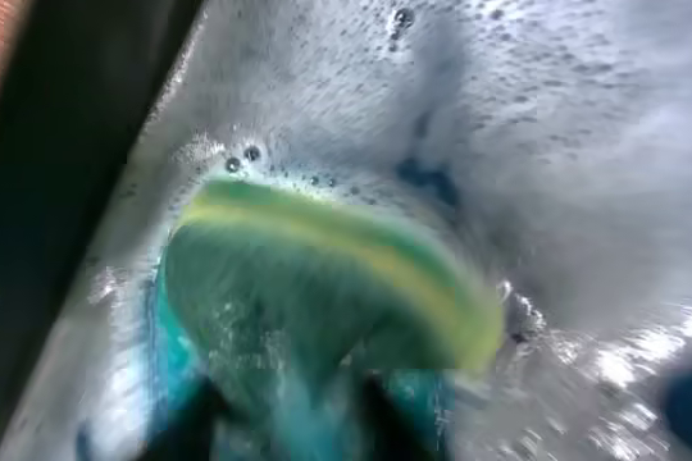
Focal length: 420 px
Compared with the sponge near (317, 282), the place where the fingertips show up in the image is lower.
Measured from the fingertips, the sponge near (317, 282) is 23 mm away.
